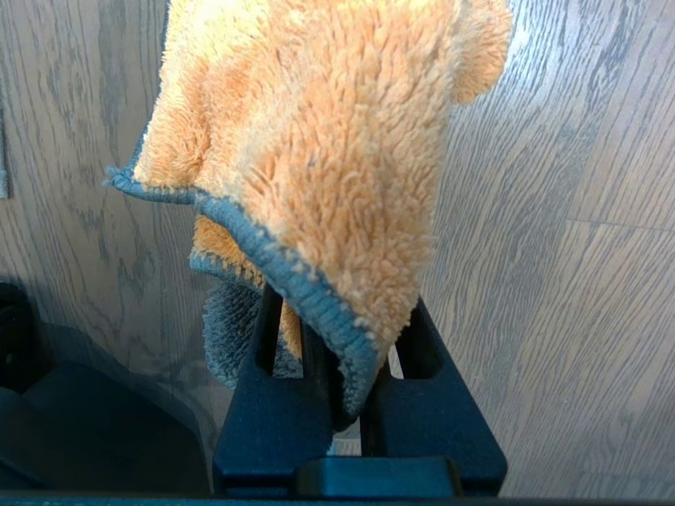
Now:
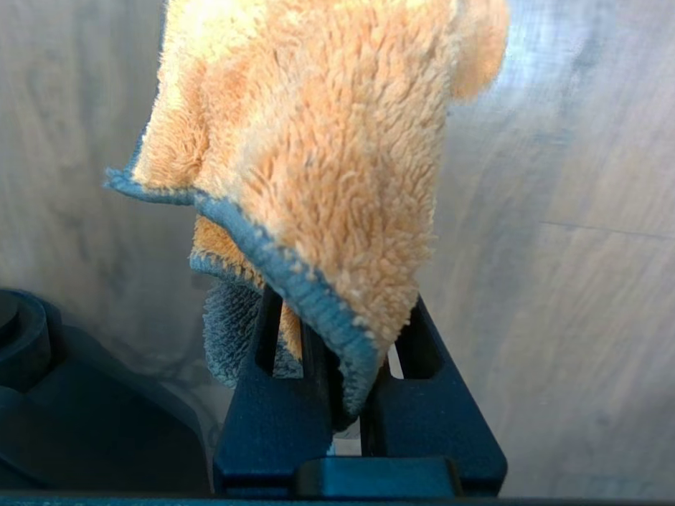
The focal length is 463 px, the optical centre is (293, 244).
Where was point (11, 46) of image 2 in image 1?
[33, 45]
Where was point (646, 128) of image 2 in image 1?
[673, 122]
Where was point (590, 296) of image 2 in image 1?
[614, 292]
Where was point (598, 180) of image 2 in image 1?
[623, 176]
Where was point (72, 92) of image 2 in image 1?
[94, 90]
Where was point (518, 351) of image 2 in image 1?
[540, 349]
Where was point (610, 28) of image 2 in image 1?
[637, 21]
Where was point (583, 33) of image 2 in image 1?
[610, 27]
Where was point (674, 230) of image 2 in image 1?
out of view
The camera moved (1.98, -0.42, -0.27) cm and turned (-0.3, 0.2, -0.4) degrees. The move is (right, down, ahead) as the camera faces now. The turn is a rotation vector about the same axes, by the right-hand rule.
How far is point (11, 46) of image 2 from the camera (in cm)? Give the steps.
Same point in image 1: (33, 45)
Lens distortion: small
With the camera's turn undone = (33, 45) rotated by (0.3, -0.2, 0.4) degrees = (32, 40)
Parallax in x = 32 - 11 = 21 px
Pixels from centre = 32 - 293 = -261 px
Depth = (focal length × move right - pixels from centre × move ahead) / parallax = (463 × 1.98 - (-261) × (-0.27)) / 21 = (916.74 - 70.47) / 21 = 846.27 / 21 = 40.3 cm
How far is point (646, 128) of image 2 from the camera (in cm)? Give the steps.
Same point in image 1: (673, 122)
Lens distortion: small
With the camera's turn undone = (673, 122) rotated by (0.3, -0.2, 0.4) degrees = (672, 122)
Parallax in x = 672 - 646 = 26 px
Pixels from centre = 672 - 293 = 379 px
Depth = (focal length × move right - pixels from centre × move ahead) / parallax = (463 × 1.98 - 379 × (-0.27)) / 26 = (916.74 - (-102.33)) / 26 = 1019.07 / 26 = 39.2 cm
